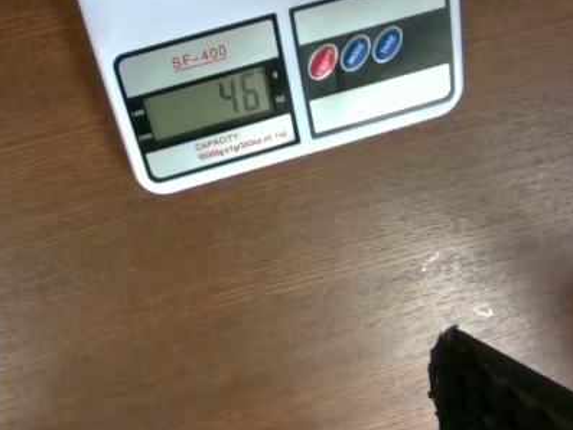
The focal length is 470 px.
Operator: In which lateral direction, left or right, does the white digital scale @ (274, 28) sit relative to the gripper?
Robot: right
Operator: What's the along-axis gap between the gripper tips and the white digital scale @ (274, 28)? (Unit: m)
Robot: 0.128 m
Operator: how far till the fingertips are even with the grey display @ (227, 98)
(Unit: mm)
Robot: 122 mm
